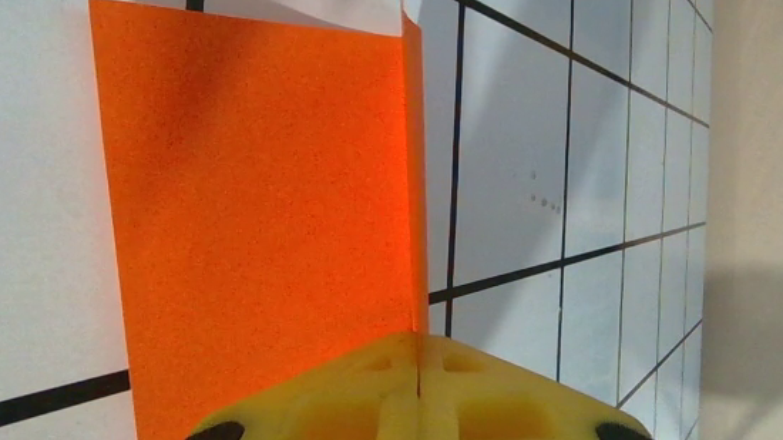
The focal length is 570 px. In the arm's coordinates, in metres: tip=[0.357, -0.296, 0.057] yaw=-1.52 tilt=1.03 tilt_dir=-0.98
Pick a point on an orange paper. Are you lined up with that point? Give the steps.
Orange paper: pixel (262, 141)
Where the gripper would land if lowered vertically: (248, 320)
Error right in the image ≈ 0.002 m
Error up in the image ≈ 0.038 m
Image right, in the arm's axes = (cos(yaw), sin(yaw)) = (cos(-1.52), sin(-1.52)) = (0.051, -0.999)
Image up, in the arm's axes = (-sin(yaw), cos(yaw)) = (0.999, 0.051)
Move = error right · image right + error up · image up = 0.002 · (0.051, -0.999) + 0.038 · (0.999, 0.051) = (0.038, 0.000) m
Target = tip + move = (0.357, -0.296) + (0.038, 0.000) = (0.395, -0.296) m
Distance to move = √(0.038² + 0.000²) = 0.038 m
Lined up (within 0.02 m)? 0.038 ≥ 0.02, so no
